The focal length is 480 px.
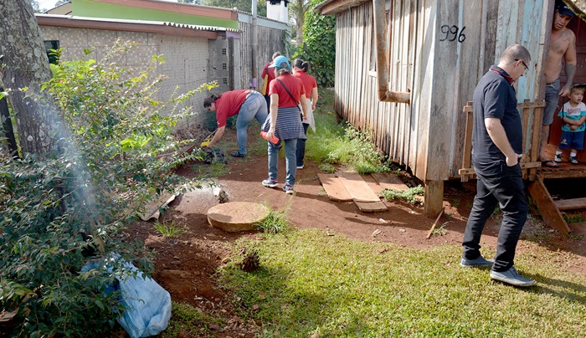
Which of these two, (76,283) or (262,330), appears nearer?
(76,283)

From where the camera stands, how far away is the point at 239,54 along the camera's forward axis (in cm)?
1270

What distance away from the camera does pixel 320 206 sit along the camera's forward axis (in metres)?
6.35

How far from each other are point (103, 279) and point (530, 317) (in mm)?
3175

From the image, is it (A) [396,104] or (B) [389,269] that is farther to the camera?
(A) [396,104]

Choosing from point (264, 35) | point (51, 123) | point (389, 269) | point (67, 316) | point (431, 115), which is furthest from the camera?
point (264, 35)

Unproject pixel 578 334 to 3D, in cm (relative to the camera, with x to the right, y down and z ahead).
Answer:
(214, 124, 357)

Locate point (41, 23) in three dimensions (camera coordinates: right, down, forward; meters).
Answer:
(-3.87, -2.23, 7.35)

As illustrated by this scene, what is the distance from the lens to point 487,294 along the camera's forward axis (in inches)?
161

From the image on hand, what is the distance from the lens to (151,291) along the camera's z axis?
340 cm

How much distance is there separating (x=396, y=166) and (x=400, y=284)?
3.94 m

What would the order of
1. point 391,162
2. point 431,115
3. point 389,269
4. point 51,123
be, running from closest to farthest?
1. point 51,123
2. point 389,269
3. point 431,115
4. point 391,162

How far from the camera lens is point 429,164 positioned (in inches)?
225

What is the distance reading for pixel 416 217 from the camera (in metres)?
6.00

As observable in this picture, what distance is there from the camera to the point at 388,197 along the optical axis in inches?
259

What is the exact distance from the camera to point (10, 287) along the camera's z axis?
243 cm

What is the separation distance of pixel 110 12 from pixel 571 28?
13330mm

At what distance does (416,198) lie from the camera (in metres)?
6.43

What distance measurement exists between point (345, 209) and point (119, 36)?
5280mm

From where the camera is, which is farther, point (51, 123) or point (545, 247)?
point (545, 247)

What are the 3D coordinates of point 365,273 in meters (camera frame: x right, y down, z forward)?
(0.67, 0.97, 4.45)

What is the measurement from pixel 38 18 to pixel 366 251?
6.02m

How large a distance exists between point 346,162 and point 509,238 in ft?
13.8
